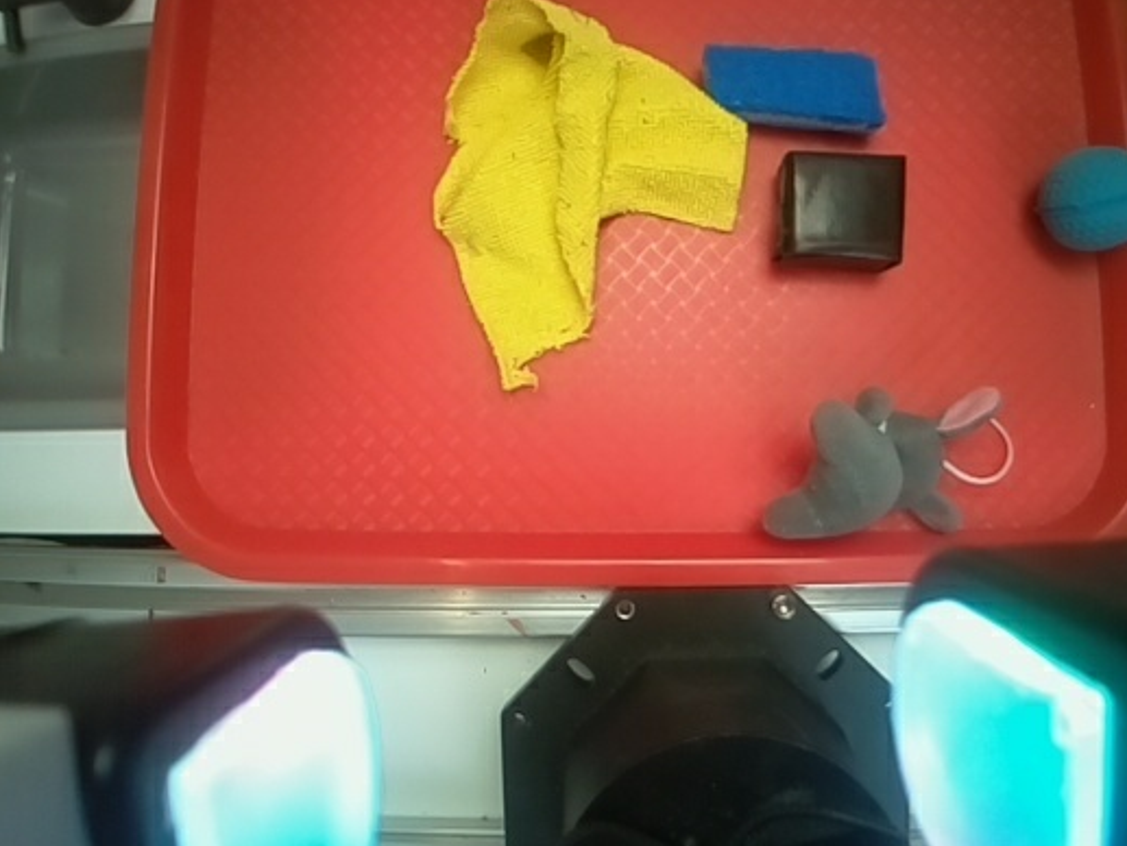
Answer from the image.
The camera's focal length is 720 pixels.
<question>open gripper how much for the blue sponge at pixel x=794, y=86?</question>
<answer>Around 3.1 centimeters</answer>
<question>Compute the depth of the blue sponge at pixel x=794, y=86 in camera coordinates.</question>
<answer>Around 28.2 centimeters</answer>
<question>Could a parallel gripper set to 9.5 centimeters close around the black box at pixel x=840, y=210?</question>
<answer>Yes</answer>
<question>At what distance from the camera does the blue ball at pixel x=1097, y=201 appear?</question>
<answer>Around 26.4 centimeters</answer>
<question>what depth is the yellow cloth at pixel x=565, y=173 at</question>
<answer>Around 27.2 centimeters</answer>
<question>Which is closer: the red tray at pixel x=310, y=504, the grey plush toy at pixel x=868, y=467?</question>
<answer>The grey plush toy</answer>
